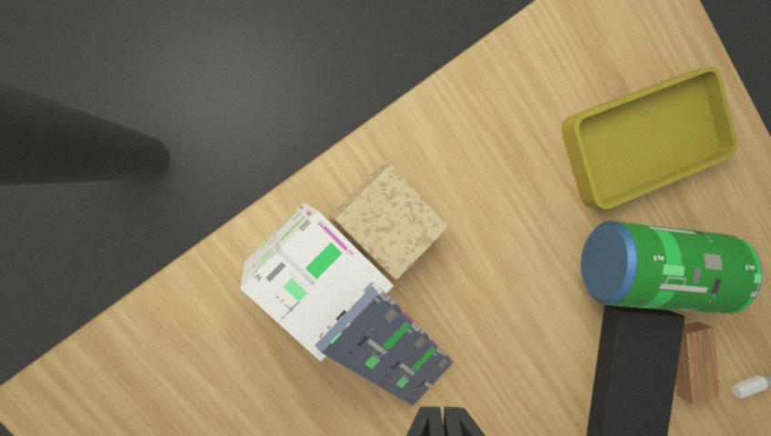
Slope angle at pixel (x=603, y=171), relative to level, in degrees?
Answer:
0
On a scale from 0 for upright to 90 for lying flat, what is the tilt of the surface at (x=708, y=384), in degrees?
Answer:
90
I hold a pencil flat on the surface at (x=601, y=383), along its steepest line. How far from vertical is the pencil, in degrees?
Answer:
0
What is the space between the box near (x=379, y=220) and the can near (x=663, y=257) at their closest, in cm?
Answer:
13
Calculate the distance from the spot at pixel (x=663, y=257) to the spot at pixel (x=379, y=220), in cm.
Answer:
21
